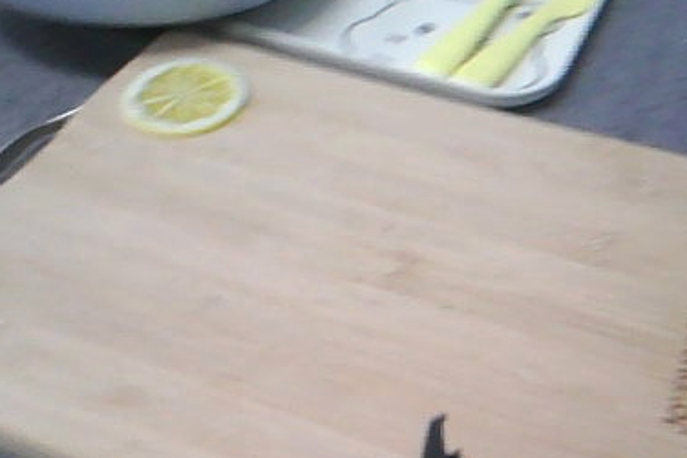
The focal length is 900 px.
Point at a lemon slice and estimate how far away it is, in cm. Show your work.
Pixel: (183, 97)
Edges: (121, 97), (245, 97)
Span in the image = 245 - 121 = 124 px
Real span ≈ 5.9 cm
Distance = focal length × real span / span in the image = 900 × 5.9 / 124 = 42.8 cm
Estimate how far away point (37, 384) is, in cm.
32.4
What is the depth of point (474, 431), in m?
0.312
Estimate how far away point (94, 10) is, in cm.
45.0
